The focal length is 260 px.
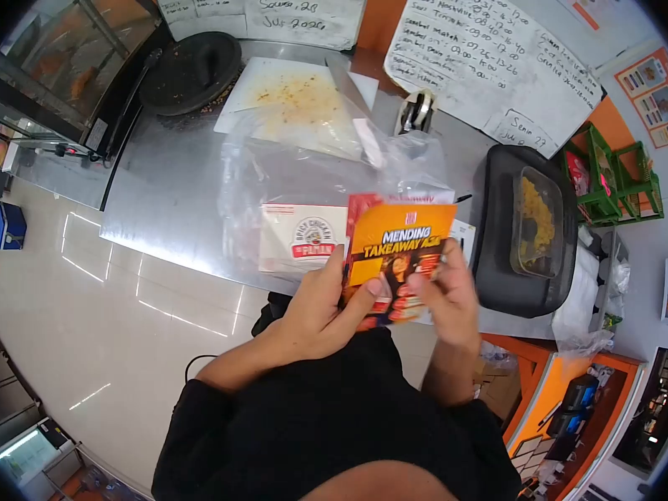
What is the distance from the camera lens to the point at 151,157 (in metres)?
0.495

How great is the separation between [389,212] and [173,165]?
0.548 metres

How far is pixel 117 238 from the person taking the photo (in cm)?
46.4

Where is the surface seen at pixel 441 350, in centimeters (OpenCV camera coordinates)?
(15.0, 13.8, 31.5)

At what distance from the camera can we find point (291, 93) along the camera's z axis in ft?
1.696

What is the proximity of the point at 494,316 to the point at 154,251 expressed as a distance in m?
1.090

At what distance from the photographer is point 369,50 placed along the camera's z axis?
0.566 metres

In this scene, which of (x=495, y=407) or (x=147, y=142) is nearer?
(x=147, y=142)

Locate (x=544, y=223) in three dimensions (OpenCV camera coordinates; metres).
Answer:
(0.612, -0.082, 0.555)

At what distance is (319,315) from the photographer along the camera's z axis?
21.9cm

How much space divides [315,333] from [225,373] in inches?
6.15

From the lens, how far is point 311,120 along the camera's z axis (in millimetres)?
519

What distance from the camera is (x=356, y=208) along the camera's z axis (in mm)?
191

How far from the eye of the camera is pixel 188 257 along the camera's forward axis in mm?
487

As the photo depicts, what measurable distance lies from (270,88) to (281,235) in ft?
1.283

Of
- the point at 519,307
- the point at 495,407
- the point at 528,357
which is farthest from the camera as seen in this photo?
the point at 495,407

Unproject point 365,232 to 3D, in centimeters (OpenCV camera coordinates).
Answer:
(2.5, -1.5, 20.4)

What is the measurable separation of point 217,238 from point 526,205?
794mm

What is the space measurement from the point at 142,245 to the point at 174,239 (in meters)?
0.093

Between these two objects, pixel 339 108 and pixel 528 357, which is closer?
pixel 339 108

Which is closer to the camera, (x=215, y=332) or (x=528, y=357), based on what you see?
(x=528, y=357)

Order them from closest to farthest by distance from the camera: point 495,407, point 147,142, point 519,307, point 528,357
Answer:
point 147,142, point 519,307, point 528,357, point 495,407

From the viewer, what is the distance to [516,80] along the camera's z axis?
1.334 feet
